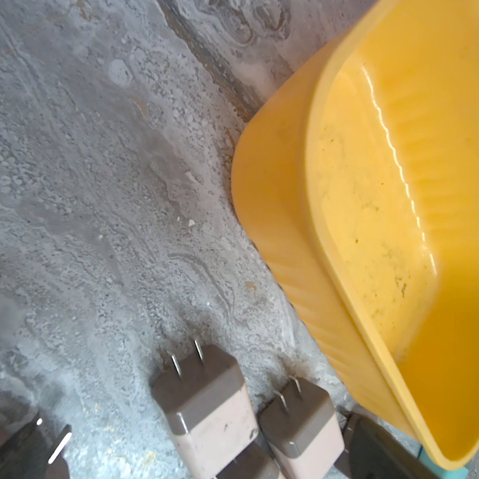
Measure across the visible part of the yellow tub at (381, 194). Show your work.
True size: about 19.4 cm
Opposite edges: (348, 30), (429, 455)
Size in the image = sqrt((429 - 348)^2 + (455 - 30)^2) = 433 px
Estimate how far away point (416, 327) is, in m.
0.256
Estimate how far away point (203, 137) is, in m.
0.157
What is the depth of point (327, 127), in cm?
19.4
